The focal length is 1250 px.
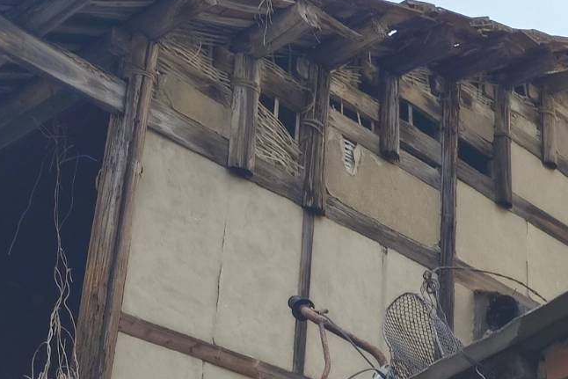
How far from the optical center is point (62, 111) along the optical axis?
28.5 ft

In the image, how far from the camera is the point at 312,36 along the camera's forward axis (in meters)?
9.63

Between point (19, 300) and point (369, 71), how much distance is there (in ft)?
13.2

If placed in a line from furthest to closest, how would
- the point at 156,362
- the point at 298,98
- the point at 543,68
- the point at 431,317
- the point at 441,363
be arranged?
the point at 543,68, the point at 298,98, the point at 156,362, the point at 431,317, the point at 441,363

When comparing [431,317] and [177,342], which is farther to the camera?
[177,342]

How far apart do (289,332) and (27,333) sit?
4091 mm

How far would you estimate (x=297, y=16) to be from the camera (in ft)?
29.4

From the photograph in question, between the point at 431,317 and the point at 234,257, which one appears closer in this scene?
the point at 431,317

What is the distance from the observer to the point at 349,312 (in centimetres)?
915

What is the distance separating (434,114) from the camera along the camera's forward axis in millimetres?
10894

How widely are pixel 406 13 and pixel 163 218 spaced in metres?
2.82

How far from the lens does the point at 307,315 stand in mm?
6503

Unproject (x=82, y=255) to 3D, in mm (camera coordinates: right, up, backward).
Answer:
(-1766, -578, -10915)

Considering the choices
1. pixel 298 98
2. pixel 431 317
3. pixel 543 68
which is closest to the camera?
pixel 431 317

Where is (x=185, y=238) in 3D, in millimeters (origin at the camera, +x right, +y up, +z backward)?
(-664, -331, -8370)

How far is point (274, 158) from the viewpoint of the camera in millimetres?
9280

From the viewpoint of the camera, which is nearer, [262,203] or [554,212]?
[262,203]

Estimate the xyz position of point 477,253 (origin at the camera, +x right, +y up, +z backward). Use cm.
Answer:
(164, -54, -1052)

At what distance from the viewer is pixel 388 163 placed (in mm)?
10152

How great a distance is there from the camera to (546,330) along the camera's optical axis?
3662 mm

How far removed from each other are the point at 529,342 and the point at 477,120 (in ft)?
25.4

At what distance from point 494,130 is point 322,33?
8.33ft

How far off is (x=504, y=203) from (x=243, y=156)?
3078 millimetres
